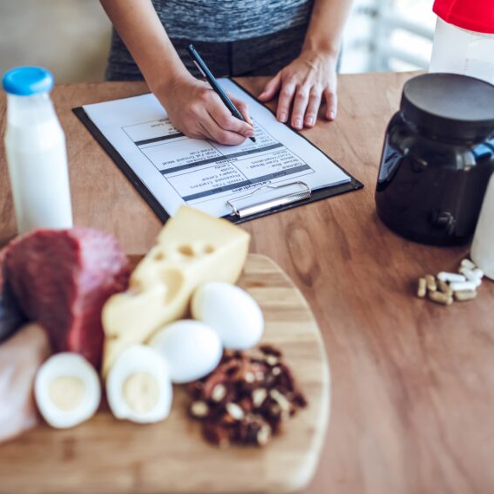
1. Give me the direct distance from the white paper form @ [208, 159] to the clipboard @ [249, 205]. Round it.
0.11 meters
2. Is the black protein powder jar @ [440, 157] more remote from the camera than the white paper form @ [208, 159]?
Nope
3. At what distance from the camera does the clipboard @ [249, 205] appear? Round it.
1.13 meters
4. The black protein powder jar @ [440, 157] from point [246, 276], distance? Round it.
0.22 meters
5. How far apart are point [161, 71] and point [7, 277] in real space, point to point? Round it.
0.45 meters
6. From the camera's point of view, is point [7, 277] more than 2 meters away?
Nope
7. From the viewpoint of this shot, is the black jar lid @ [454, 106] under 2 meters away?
Yep
